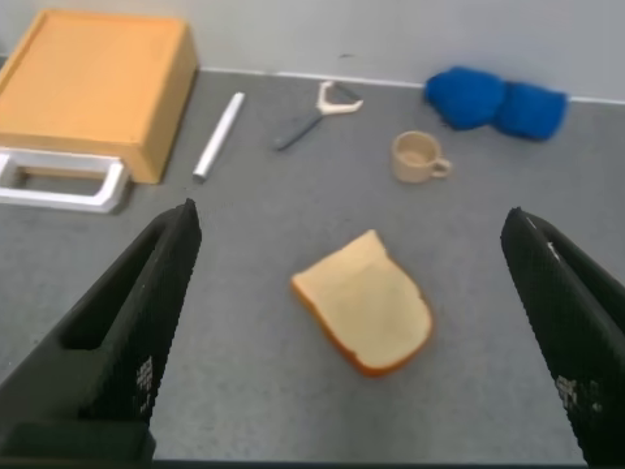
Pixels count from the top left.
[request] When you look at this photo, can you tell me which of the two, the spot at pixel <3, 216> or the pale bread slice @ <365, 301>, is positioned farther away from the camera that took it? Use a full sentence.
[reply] Given the spot at pixel <3, 216> and the pale bread slice @ <365, 301>, the farther one from the lens is the spot at pixel <3, 216>.
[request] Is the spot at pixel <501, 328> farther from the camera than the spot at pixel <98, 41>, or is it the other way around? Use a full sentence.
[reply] From the camera's viewpoint, the farther of the spot at pixel <501, 328> and the spot at pixel <98, 41> is the spot at pixel <98, 41>.
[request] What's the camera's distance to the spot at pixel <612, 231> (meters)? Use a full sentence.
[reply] The depth at the spot at pixel <612, 231> is 0.491 m.
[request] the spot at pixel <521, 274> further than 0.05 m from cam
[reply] Yes.
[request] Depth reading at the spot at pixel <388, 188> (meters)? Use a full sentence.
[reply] Seen from the camera, the spot at pixel <388, 188> lies at a depth of 0.517 m.
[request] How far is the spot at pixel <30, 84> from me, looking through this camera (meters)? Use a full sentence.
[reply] The distance between the lens and the spot at pixel <30, 84> is 0.495 m.
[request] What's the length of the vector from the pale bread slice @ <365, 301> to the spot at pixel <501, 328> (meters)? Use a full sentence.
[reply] Between the pale bread slice @ <365, 301> and the spot at pixel <501, 328>, the distance is 0.147 m.
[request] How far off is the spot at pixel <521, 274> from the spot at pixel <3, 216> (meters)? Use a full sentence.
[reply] The spot at pixel <3, 216> and the spot at pixel <521, 274> are 0.568 m apart.
